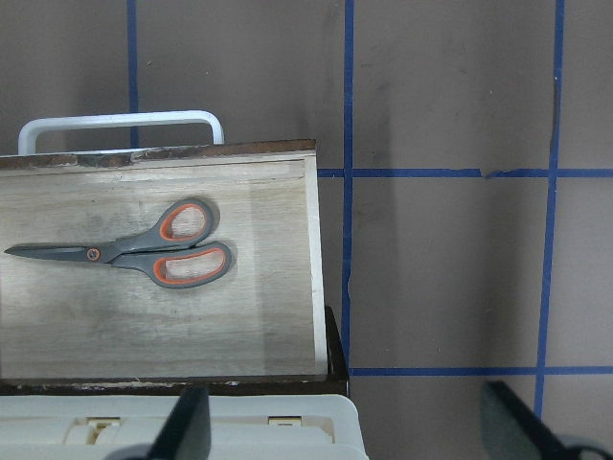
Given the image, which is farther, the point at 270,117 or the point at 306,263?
the point at 270,117

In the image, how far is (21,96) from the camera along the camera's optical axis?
1.639 ft

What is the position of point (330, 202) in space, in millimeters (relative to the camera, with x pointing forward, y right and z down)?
(518, 22, -29)

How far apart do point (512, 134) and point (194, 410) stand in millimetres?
494

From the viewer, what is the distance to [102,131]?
505mm

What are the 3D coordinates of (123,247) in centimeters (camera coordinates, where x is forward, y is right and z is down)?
(39.7, -17.0, 1.9)

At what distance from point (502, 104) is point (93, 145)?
1.547ft

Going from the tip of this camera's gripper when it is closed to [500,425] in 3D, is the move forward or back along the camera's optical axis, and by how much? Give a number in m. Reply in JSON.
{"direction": "back", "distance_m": 0.030}

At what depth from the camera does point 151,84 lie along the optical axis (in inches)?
19.70

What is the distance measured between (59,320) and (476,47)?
51.7 centimetres

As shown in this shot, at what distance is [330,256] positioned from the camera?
0.525m

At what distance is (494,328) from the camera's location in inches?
21.06

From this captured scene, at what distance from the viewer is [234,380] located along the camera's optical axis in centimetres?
32.5

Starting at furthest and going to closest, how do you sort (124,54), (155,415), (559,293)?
(559,293), (124,54), (155,415)

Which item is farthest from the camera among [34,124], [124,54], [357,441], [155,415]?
[124,54]

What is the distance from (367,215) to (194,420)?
410mm

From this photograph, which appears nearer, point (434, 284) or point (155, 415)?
point (155, 415)

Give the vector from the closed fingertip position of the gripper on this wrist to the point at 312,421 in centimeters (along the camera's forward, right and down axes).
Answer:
(13.2, -1.0, 6.8)

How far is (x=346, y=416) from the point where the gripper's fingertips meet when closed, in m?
0.151

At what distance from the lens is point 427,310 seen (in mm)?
531

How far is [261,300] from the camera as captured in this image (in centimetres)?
40.1

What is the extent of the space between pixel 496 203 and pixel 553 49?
0.609 ft

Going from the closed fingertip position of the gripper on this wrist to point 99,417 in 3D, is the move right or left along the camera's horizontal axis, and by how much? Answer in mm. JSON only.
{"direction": "left", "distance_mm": 154}

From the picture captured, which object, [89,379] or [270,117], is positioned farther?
[270,117]

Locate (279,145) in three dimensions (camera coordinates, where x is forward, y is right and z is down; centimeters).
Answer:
(33.6, -2.5, -6.2)

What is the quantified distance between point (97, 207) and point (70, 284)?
0.074 metres

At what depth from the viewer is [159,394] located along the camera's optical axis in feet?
1.045
